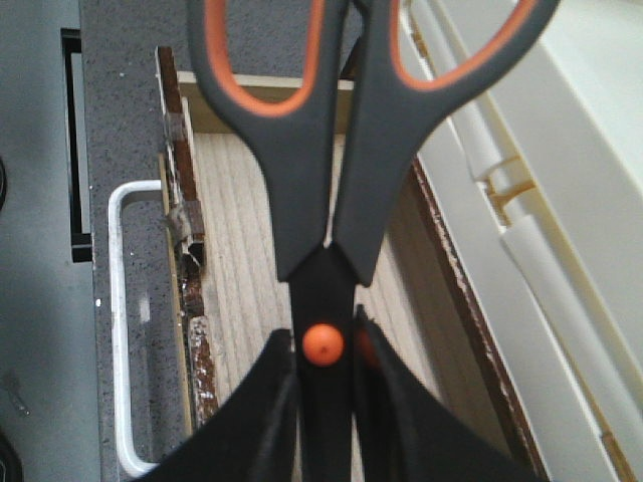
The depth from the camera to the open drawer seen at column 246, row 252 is 32.5 centimeters.
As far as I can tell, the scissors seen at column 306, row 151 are 8.9 centimeters from the camera.
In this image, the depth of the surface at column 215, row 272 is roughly 31.1 centimeters.
